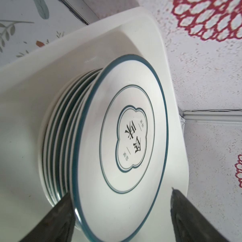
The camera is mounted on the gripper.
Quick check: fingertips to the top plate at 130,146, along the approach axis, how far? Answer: About 6.8 cm.
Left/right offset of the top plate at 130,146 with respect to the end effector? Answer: 0.5 cm to the right.
